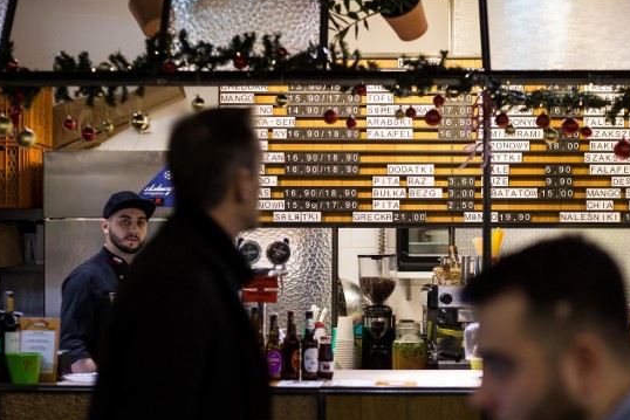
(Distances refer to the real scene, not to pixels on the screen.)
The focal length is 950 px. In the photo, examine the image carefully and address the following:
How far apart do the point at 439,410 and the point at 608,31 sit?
1.90 metres

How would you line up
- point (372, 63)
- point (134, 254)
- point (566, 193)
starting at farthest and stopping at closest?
1. point (566, 193)
2. point (134, 254)
3. point (372, 63)

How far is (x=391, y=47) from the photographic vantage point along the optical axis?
4555 millimetres

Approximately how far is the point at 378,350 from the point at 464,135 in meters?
2.01

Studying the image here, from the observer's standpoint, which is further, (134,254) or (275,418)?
(134,254)

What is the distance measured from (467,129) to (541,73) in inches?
111

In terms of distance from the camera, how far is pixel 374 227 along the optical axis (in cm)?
701

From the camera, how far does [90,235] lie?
23.0 ft

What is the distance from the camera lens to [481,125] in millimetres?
4491

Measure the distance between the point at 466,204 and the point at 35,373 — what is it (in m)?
3.68

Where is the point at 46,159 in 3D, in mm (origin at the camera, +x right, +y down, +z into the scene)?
(-1965, -368, 7002)

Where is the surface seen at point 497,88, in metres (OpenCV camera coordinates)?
(0.82, -0.55, 4.29)

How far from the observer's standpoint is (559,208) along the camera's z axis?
7026mm

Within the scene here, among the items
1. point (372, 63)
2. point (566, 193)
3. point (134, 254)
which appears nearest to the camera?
point (372, 63)

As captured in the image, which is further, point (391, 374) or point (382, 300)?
point (382, 300)

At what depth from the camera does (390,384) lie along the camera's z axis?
14.3ft

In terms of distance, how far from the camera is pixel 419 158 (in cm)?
706

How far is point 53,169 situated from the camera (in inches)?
276

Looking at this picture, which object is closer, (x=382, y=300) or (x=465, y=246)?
(x=382, y=300)

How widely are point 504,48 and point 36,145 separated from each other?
421 cm

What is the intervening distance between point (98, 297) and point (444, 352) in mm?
2424

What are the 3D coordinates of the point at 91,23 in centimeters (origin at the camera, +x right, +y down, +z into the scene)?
(-166, -138, 712)

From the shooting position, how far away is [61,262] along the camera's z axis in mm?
7014
